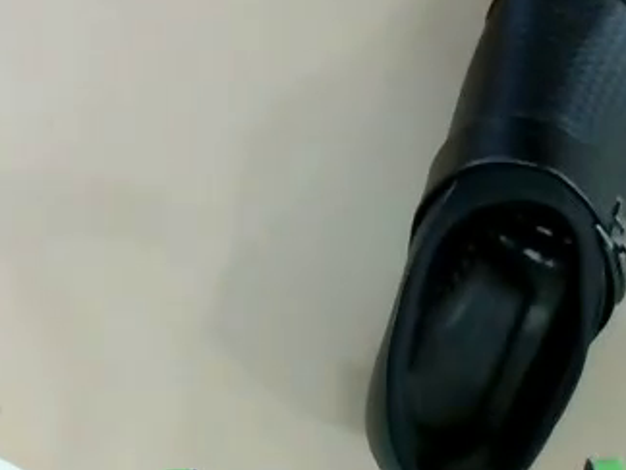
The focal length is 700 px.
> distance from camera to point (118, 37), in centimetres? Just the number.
33
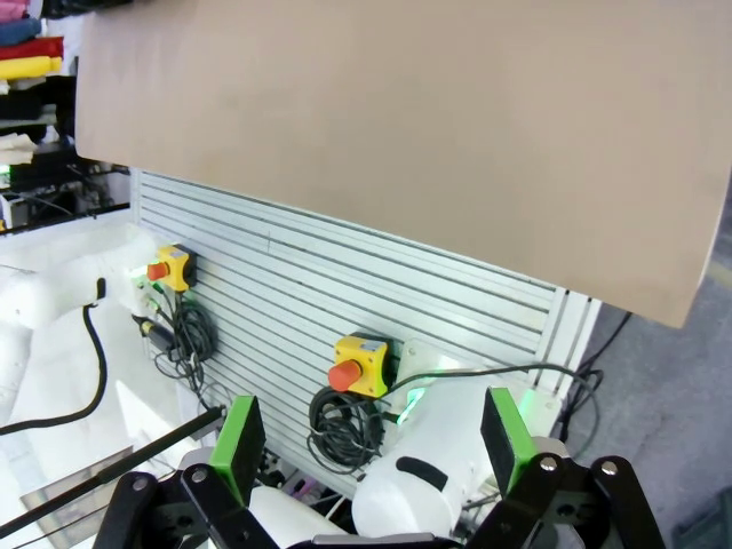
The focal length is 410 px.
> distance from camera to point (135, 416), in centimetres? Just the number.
107
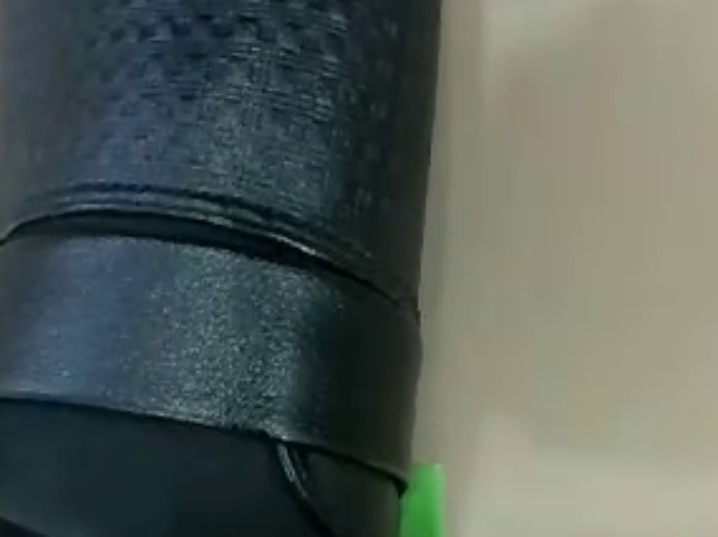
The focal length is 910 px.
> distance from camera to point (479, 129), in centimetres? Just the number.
19
